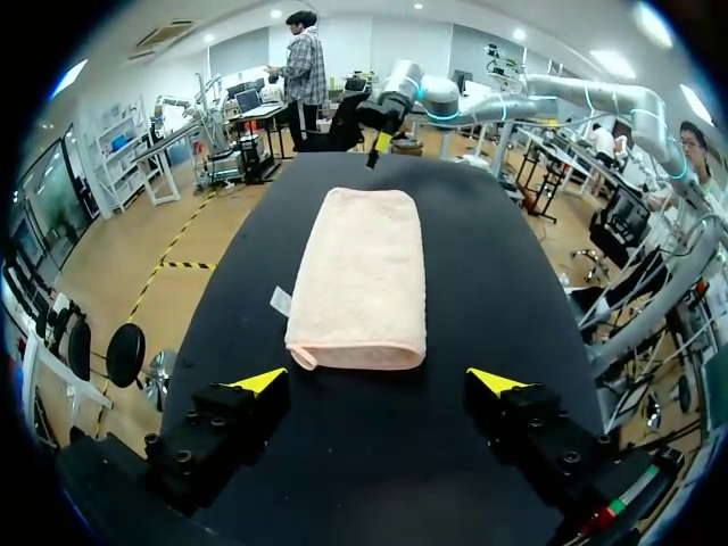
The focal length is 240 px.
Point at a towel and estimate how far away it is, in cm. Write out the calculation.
Position in the image: (358, 279)
Endpoints: (296, 279), (424, 279)
Apparent size = 424 - 296 = 128 px
Actual size ≈ 17.5 cm
Distance = focal length × actual size / apparent size = 240 × 17.5 / 128 = 32.8 cm
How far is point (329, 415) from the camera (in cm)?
24.1
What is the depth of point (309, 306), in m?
0.29
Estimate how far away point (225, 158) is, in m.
1.78
